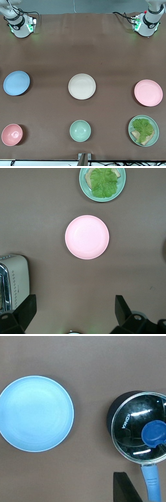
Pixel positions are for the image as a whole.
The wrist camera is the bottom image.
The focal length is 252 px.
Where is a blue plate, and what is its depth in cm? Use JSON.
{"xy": [35, 414], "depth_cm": 65.5}
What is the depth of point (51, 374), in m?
0.652
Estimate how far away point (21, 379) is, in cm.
63.8
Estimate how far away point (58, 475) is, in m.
0.671
